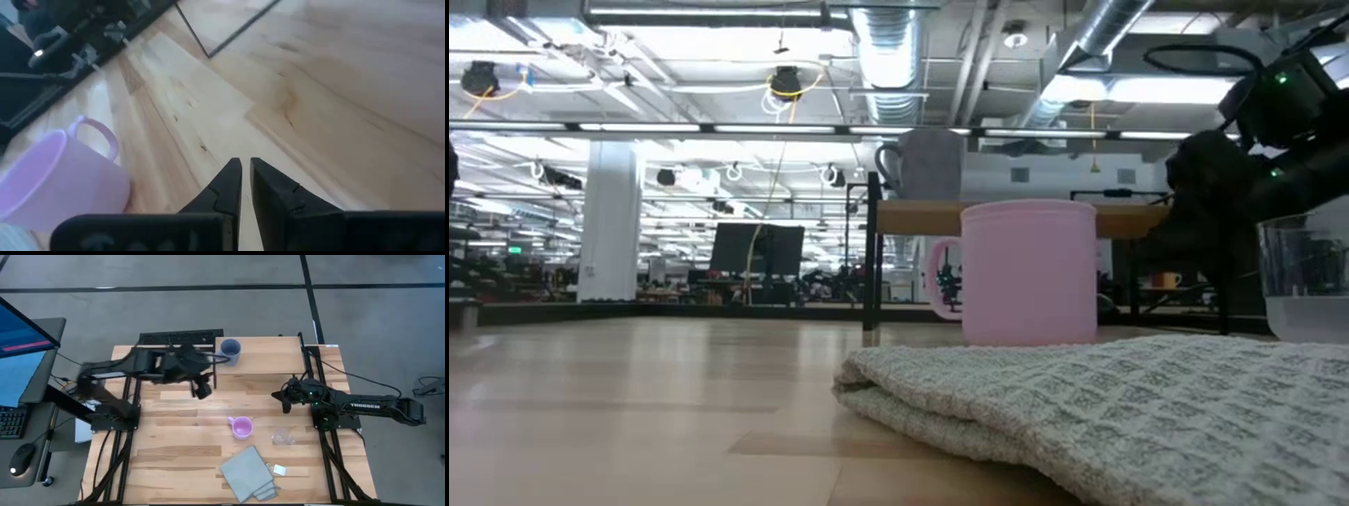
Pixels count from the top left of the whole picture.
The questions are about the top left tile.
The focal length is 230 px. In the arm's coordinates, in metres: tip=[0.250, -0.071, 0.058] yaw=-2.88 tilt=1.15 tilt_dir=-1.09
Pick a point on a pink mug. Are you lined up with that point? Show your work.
Pink mug: pixel (56, 182)
Going straight down, the gripper lands at: (285, 218)
Offset right in the image ≈ -0.160 m
Offset up in the image ≈ 0.027 m
Image right, in the arm's axes = (cos(yaw), sin(yaw)) = (cos(-2.88), sin(-2.88)) = (-0.966, -0.259)
Image up, in the arm's axes = (-sin(yaw), cos(yaw)) = (0.259, -0.966)
Move = offset right × image right + offset up × image up = -0.160 × (-0.966, -0.259) + 0.027 × (0.259, -0.966) = (0.162, 0.015) m
New position = tip + move = (0.250, -0.071) + (0.162, 0.015) = (0.412, -0.056) m
Distance to move = √(0.162² + 0.015²) = 0.163 m
Lined up (within 0.02 m)? 0.163 ≥ 0.02, so no
